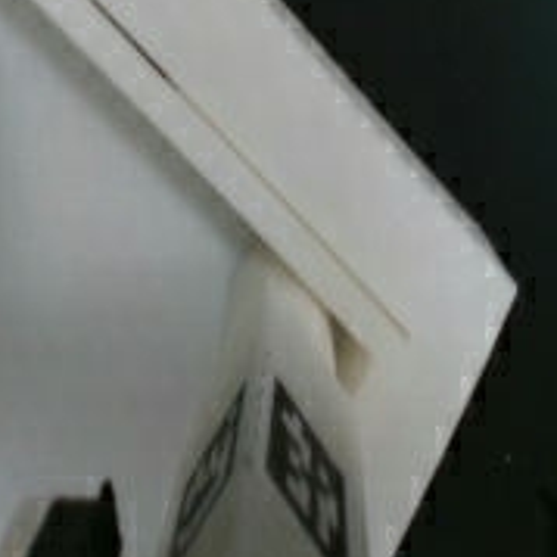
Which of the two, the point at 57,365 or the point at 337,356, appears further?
the point at 57,365

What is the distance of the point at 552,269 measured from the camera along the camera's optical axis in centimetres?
15.7

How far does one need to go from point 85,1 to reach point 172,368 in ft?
0.240

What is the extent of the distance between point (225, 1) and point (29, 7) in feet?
0.210

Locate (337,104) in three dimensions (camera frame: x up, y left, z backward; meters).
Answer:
(0.024, -0.014, -0.119)

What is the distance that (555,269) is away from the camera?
0.157 m

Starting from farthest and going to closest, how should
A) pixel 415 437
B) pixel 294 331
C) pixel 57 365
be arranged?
pixel 57 365, pixel 415 437, pixel 294 331

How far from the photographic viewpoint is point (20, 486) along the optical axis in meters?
0.175

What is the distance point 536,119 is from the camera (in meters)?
0.147

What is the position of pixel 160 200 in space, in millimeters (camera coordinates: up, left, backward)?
(14, 36, -153)

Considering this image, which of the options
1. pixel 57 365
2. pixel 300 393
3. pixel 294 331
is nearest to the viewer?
pixel 300 393

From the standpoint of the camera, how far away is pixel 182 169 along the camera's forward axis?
15.1 cm

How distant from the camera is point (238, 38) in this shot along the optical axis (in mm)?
116

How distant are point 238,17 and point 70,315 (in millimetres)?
85

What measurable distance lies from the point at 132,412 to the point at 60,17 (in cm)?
7.9

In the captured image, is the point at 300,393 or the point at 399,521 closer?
the point at 300,393

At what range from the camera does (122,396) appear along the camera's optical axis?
6.58 inches

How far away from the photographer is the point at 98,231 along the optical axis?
0.508 ft

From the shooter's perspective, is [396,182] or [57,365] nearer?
[396,182]

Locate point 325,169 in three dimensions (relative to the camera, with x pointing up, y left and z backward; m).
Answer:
(0.015, -0.012, -0.122)

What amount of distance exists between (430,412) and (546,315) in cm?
5.4

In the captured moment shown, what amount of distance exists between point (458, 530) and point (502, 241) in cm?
6.3

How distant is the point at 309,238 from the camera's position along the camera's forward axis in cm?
12.6
